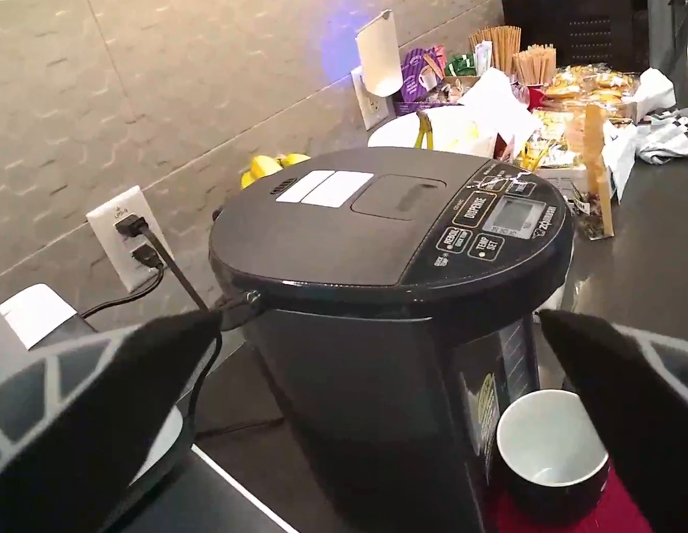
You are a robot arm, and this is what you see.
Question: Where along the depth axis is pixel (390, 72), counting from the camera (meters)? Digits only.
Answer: 0.850

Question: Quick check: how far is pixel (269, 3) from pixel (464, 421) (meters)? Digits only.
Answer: 0.651

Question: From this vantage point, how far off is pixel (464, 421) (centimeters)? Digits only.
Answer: 36.7

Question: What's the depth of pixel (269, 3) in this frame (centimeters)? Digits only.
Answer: 71.6

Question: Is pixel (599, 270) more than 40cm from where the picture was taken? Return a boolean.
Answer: true

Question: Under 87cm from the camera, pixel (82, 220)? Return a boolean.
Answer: true

